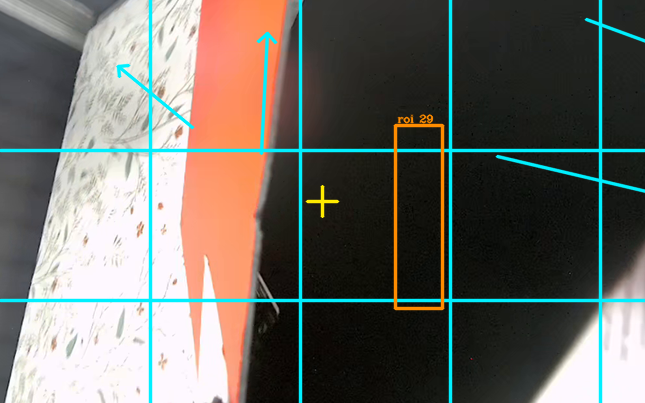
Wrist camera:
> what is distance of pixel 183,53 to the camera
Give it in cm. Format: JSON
{"estimate_cm": 46.2}
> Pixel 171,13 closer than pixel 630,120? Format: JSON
{"estimate": false}
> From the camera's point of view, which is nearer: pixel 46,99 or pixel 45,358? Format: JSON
{"estimate": "pixel 45,358"}
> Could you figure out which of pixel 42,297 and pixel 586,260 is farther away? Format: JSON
{"estimate": "pixel 42,297"}
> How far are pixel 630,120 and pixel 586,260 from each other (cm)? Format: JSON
{"estimate_cm": 6.0}
